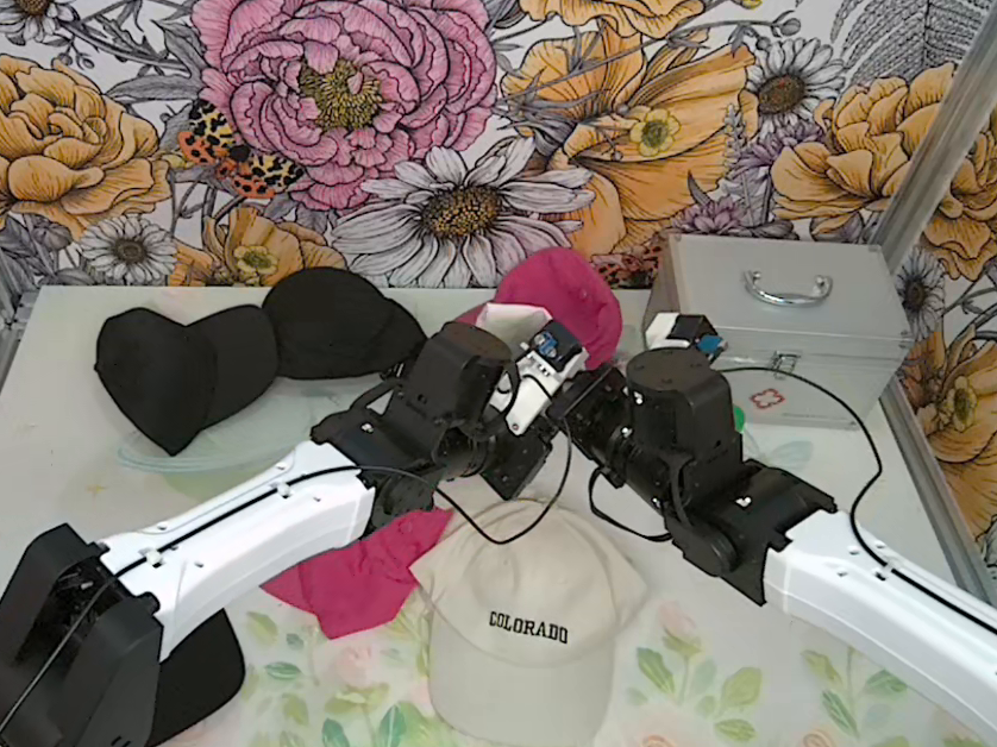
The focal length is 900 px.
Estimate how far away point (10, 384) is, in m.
1.15
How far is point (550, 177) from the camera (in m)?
1.13
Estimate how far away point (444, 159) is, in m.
1.11
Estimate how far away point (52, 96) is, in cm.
104.0
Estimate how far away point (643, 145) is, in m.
1.10
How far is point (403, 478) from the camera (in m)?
0.62
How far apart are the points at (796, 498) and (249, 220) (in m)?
0.80
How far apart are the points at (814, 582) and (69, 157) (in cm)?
94.8
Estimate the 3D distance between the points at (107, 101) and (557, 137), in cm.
53.1
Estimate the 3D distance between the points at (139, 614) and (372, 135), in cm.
74.6
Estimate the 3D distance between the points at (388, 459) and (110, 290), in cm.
78.6
